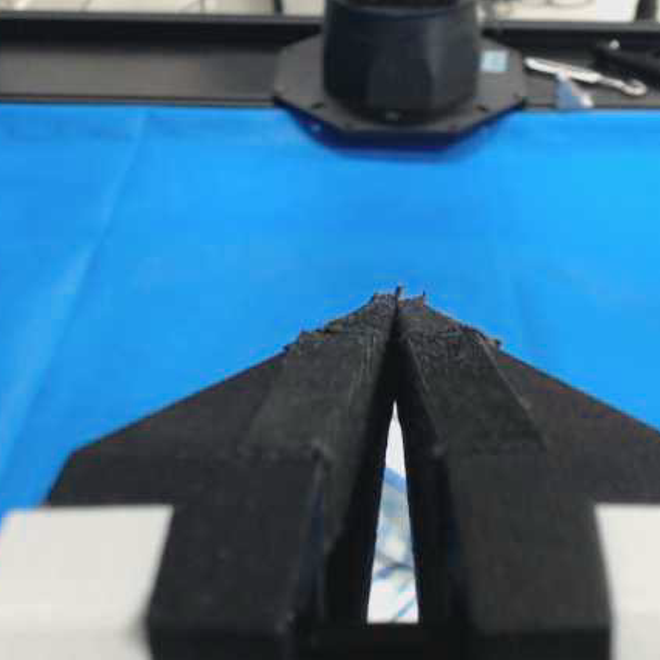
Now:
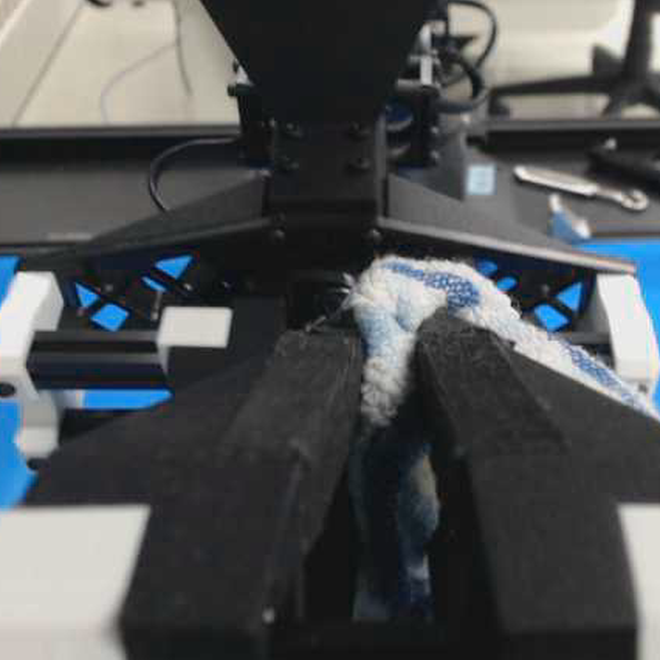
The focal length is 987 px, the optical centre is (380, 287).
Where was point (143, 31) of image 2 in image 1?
[164, 0]
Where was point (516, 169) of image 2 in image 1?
[528, 60]
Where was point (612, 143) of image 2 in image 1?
[615, 44]
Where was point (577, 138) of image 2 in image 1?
[583, 39]
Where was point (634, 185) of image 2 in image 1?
[634, 76]
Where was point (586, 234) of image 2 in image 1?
[588, 105]
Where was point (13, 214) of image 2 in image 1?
[65, 79]
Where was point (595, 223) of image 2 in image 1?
[597, 103]
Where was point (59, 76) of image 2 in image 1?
hidden
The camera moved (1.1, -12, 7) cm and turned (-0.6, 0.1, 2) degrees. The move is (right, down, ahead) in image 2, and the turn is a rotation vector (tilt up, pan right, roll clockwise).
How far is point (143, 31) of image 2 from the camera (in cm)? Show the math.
Same point in image 1: (164, 0)
Lens distortion: small
Without the rotation = (164, 0) rotated by (0.6, -0.1, -2) degrees = (151, -4)
Disparity in y = -4 - 31 = -35 px
Pixels from centre = -4 - 287 = -291 px
Depth = (focal length · move down - pixels from centre · move ahead) / disparity = (987 · (-12) - (-291) · 7) / (-35) = (-11844 - (-2037)) / (-35) = -9807 / (-35) = 280.2 cm
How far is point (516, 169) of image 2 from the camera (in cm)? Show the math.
Same point in image 1: (528, 60)
Lens distortion: small
Without the rotation = (528, 60) rotated by (0.6, -0.1, -2) degrees = (518, 44)
Disparity in y = 44 - 169 = -125 px
Pixels from centre = 44 - 287 = -243 px
Depth = (focal length · move down - pixels from centre · move ahead) / disparity = (987 · (-12) - (-243) · 7) / (-125) = (-11844 - (-1701)) / (-125) = -10143 / (-125) = 81.1 cm
